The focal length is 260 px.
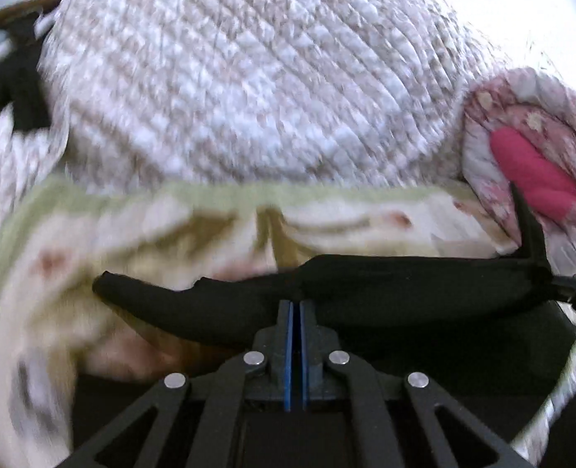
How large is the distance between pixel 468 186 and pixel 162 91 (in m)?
0.684

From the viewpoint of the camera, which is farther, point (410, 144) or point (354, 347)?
point (410, 144)

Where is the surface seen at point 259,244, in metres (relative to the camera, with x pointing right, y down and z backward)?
(-0.034, 0.013, -0.301)

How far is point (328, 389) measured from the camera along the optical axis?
0.065m

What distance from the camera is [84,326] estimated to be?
0.160 m

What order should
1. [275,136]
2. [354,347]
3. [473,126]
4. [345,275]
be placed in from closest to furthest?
[354,347], [345,275], [275,136], [473,126]

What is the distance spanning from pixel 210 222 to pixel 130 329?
0.174 m

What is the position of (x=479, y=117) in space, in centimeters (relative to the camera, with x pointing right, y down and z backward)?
(43.8, -27.2, -41.9)

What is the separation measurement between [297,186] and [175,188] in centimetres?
19.2

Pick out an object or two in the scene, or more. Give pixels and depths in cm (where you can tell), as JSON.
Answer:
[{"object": "pale floral bedsheet", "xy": [361, 224], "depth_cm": 33.8}, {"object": "knitted white-and-beige blanket", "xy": [257, 79], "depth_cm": 36.4}, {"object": "quilt", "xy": [547, 121]}, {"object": "black fabric pants", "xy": [381, 287], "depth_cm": 12.9}]

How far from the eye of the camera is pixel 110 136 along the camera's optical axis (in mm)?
312

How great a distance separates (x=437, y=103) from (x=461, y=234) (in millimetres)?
294

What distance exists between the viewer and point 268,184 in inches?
15.71

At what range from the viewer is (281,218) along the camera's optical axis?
35.1cm

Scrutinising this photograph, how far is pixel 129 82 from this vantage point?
0.293 metres

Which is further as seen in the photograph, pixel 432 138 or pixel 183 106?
pixel 432 138

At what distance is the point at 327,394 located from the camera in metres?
0.063

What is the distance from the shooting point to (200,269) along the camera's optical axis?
268 mm
